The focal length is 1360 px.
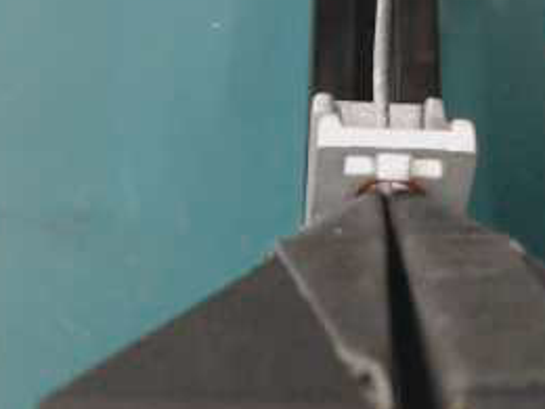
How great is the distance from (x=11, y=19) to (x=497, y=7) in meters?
0.093

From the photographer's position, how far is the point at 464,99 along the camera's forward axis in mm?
251

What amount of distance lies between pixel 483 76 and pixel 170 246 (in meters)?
0.069

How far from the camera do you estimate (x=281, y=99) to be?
24.9 centimetres

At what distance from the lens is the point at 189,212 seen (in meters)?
0.233

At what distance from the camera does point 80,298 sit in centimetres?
22.3

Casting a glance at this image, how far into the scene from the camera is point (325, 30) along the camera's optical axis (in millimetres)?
211

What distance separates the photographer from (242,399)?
8.3 cm

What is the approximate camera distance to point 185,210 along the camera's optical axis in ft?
0.767

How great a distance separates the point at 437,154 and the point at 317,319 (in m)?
0.079

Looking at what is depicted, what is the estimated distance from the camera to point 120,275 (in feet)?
0.742

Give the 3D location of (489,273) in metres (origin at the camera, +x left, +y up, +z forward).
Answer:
(-0.018, -0.006, 0.113)

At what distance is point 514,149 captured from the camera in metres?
0.244

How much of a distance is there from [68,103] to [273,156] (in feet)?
0.126

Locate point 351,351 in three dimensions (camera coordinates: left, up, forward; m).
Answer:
(-0.005, -0.010, 0.093)

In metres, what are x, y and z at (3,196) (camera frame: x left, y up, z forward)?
(0.046, 0.001, 0.235)

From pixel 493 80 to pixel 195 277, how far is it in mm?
70
